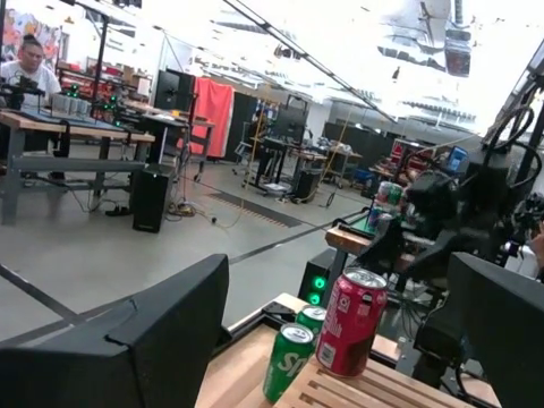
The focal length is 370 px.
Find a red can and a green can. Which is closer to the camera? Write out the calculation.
Red can: pixel (357, 300), depth ≈ 42.5 cm
Green can: pixel (291, 351), depth ≈ 58.1 cm
Comparison: 42.5 < 58.1
Closer to the camera: red can
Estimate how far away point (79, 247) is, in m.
2.830
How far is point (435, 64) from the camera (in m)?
4.900
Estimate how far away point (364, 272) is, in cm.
46.2
